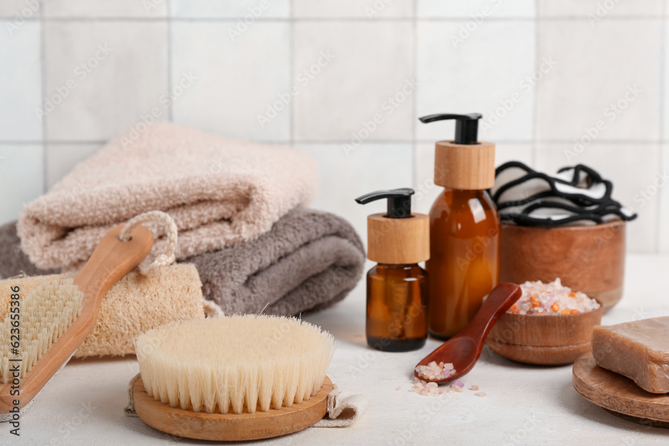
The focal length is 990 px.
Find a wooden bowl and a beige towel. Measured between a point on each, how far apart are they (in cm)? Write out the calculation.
Wooden bowl: pixel (566, 258), depth ≈ 82.9 cm
Beige towel: pixel (168, 184), depth ≈ 80.8 cm
Difference across the image ≈ 33.4 cm
Depth difference = 82.9 - 80.8 = 2.1 cm
Total distance = √(difference across the image² + depth difference²) = √(33.4² + 2.1²) = 33.5 cm
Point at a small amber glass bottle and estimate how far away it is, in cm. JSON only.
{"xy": [462, 227], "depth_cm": 79.8}
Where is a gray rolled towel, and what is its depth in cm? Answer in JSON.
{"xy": [285, 266], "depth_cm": 82.7}
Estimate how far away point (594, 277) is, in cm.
84.0
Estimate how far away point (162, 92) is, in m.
1.04
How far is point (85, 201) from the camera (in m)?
0.81
